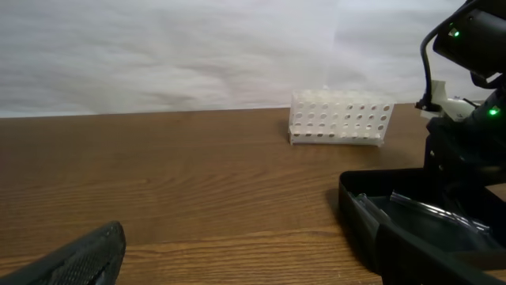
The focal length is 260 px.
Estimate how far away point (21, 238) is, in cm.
30.3
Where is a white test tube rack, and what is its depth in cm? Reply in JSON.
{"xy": [340, 119], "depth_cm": 48.1}
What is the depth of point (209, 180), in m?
0.400
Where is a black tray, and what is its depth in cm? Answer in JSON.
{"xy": [350, 204], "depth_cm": 30.6}
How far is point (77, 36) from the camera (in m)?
0.518
